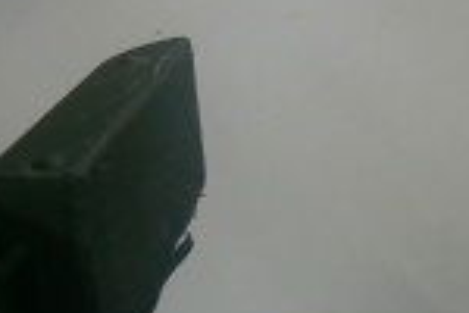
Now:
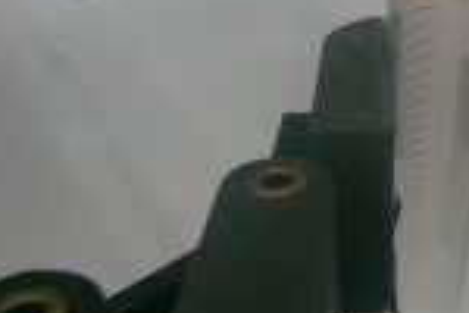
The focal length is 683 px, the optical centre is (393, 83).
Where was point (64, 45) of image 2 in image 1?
out of view
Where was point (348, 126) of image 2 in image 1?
moved
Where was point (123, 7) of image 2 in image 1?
out of view
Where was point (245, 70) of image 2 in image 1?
out of view
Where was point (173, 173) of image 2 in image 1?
out of view
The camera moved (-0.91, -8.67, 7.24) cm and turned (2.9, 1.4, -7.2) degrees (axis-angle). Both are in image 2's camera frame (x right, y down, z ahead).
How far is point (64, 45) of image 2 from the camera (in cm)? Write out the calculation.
Same point in image 1: out of view, so can't triangulate
Depth by eye ~ 26.2 cm
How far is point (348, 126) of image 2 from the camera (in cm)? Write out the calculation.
Same point in image 1: it moved, so can't triangulate
Depth by eye ~ 7.4 cm
